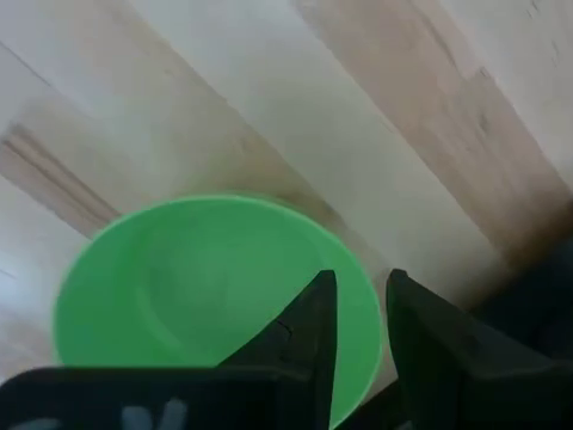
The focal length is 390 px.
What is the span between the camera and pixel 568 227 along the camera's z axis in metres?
0.184

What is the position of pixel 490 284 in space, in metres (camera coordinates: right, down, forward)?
(0.108, 0.037, 0.196)

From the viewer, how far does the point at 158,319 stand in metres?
0.189

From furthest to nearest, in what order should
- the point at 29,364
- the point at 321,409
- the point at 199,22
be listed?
the point at 29,364
the point at 199,22
the point at 321,409

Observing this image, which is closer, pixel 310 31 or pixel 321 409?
pixel 321 409

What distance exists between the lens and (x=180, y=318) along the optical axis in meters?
0.190

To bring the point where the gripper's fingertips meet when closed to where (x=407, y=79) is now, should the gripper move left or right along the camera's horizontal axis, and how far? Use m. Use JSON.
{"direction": "right", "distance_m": 0.030}

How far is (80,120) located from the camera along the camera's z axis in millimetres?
168

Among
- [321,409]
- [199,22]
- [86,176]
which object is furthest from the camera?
[86,176]

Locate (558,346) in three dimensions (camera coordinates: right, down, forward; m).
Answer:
(0.112, 0.055, 0.148)

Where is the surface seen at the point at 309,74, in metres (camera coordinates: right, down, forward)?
(0.010, -0.058, 0.160)

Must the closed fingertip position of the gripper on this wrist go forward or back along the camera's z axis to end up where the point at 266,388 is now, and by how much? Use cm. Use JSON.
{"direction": "back", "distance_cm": 7.1}

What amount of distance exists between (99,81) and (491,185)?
17.7cm

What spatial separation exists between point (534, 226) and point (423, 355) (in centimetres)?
14.9

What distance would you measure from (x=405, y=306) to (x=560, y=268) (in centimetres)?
12.5

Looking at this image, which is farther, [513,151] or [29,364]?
[29,364]

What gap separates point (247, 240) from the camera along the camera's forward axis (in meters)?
0.175

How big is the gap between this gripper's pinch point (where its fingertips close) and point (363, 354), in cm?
7.2

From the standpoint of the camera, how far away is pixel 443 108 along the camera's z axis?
0.164 meters

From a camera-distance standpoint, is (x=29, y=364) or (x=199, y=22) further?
(x=29, y=364)

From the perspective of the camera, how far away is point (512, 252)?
18.9 cm

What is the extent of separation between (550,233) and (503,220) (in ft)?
0.093

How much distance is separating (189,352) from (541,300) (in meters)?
0.170

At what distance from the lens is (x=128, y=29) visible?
0.510 ft

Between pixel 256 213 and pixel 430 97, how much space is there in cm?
9.1

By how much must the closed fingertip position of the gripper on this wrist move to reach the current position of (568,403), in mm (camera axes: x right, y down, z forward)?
(6, -1, -72)

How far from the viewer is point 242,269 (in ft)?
0.588
